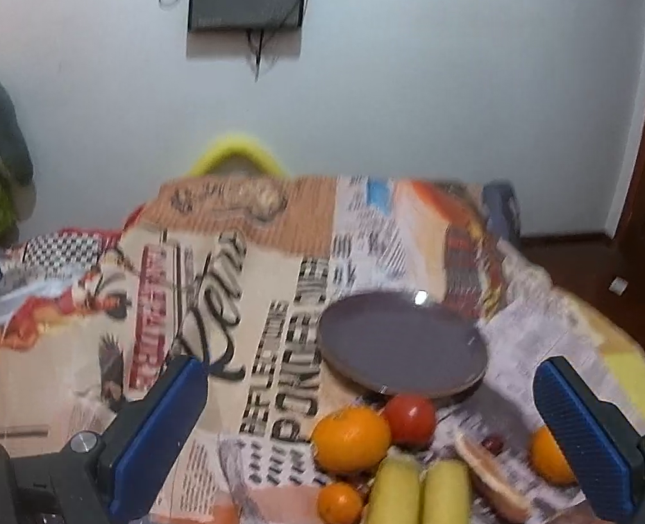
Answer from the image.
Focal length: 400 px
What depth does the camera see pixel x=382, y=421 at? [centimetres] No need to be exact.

30

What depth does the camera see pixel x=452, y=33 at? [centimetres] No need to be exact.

130

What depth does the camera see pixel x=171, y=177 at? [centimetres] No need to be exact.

142

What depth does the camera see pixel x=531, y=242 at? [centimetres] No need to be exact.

189

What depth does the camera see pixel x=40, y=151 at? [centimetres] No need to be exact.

123

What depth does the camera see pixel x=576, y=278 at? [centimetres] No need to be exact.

165

